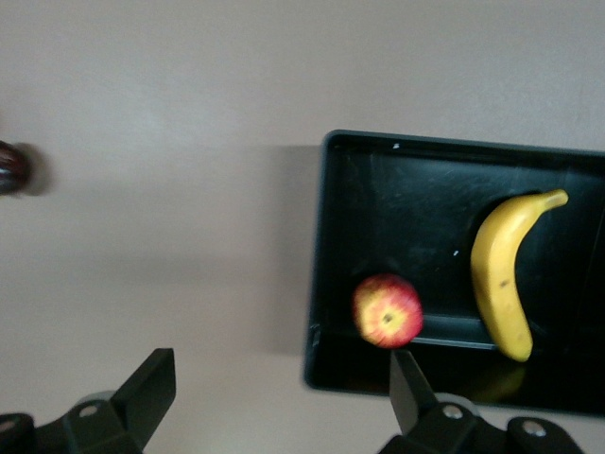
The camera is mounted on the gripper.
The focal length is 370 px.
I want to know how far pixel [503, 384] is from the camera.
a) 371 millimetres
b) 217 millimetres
a

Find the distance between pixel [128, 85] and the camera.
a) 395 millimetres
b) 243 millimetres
a

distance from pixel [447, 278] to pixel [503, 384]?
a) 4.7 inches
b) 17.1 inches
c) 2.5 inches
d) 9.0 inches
a

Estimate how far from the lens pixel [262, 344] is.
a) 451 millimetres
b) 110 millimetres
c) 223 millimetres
a

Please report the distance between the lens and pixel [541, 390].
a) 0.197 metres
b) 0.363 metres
b

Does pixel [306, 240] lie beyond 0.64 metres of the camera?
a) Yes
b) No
b

